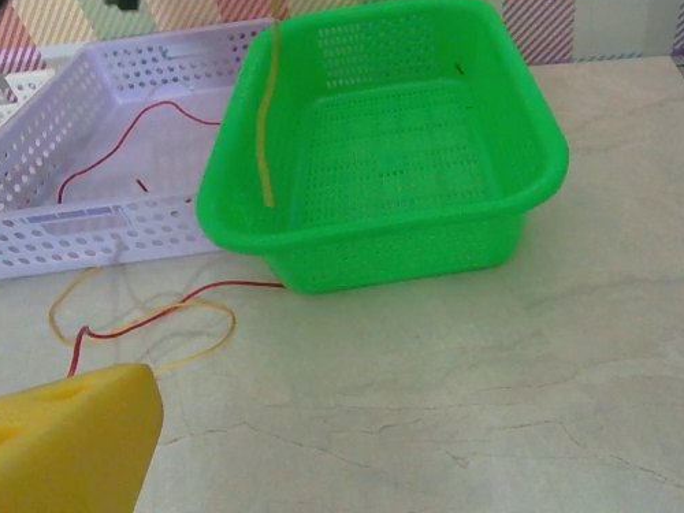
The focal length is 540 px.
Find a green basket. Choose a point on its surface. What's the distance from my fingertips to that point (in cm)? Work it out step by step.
Where the fingertips would meet: pixel (426, 389), depth ≈ 9.3 cm
Green basket: pixel (416, 142), depth ≈ 56.2 cm
Ahead = object depth - fingertip depth = 56.2 - 9.3 = 46.9 cm
Right of the fingertips ≈ -0.3 cm
Down from the fingertips ≈ -8.1 cm
Straight-line distance = sqrt(ahead^2 + right^2 + down^2) = sqrt(46.9^2 + (-0.3)^2 + (-8.1)^2) = 47.6 cm
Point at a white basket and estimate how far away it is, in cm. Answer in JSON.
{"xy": [106, 222], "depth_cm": 43.1}
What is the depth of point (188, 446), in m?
0.343
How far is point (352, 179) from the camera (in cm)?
52.7
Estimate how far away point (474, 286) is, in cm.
41.6
